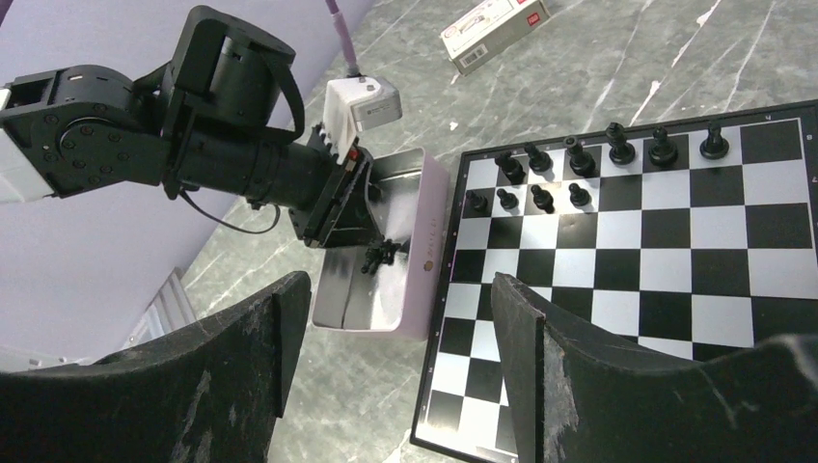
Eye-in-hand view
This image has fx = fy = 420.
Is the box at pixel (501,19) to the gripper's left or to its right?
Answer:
Right!
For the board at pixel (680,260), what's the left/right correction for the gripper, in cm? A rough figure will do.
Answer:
From here, 19 centimetres right.
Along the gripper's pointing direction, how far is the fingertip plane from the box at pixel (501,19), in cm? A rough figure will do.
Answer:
39 centimetres or so.
